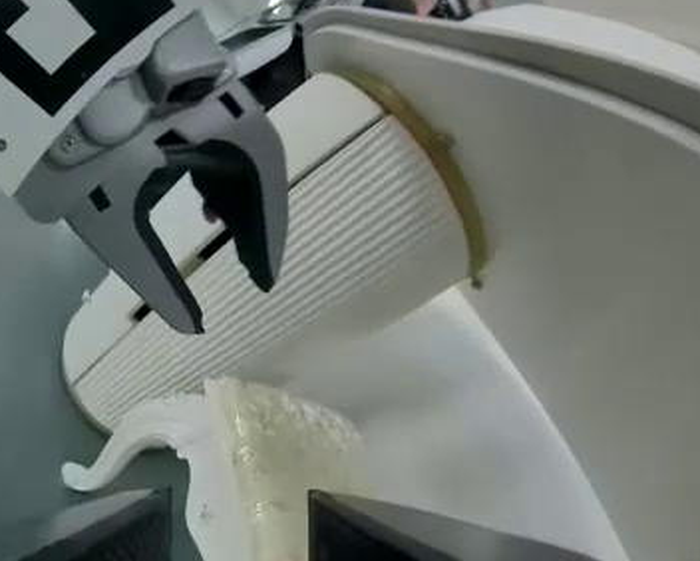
* **depth reading for the ribbed leg located at (362, 223):** 35.5 centimetres
* **the surface at (305, 152) distance to camera:** 35.0 centimetres
* **lens-to-surface at (317, 329) distance:** 39.4 centimetres
* **3D distance between the surface at (299, 237) and the ribbed leg located at (362, 223):** 7.3 centimetres
* **the surface at (26, 309) to the surface at (64, 207) dist:** 44.5 centimetres
* **the surface at (64, 207) camera distance:** 8.2 centimetres
* **shallower of the surface at (486, 112) and the surface at (299, 237):** The surface at (486, 112)
* **depth to the surface at (92, 394):** 29.0 centimetres
